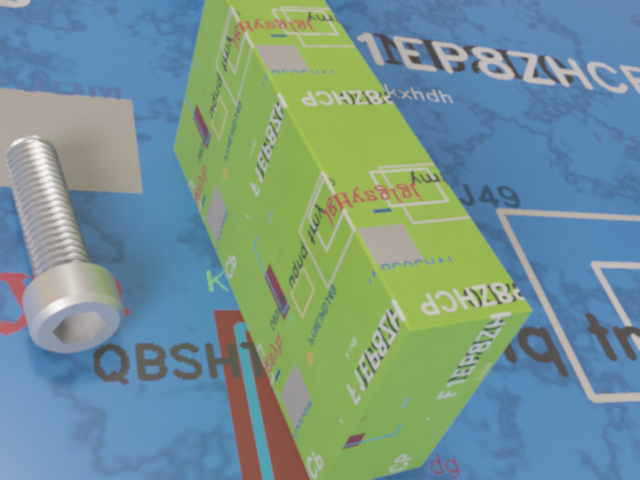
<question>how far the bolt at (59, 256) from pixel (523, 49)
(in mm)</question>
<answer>358 millimetres.</answer>
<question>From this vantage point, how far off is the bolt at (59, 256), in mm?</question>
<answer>289 millimetres.</answer>
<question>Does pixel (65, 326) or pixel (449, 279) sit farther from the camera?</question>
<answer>Pixel (65, 326).</answer>
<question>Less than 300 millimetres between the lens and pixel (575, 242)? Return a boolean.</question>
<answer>False</answer>
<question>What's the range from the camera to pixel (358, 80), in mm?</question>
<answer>296 millimetres.</answer>
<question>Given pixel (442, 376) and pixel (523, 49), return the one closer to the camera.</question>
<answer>Pixel (442, 376).</answer>
